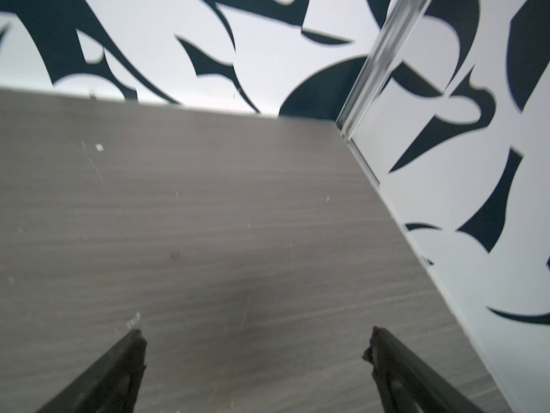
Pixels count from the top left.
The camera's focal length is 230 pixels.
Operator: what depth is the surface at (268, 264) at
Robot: Approx. 24.7 cm
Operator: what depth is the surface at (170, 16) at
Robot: Approx. 33.0 cm
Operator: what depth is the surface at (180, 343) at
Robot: Approx. 18.1 cm
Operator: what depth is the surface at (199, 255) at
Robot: Approx. 23.1 cm
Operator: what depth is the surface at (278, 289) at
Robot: Approx. 23.3 cm
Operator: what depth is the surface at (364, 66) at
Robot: Approx. 45.7 cm
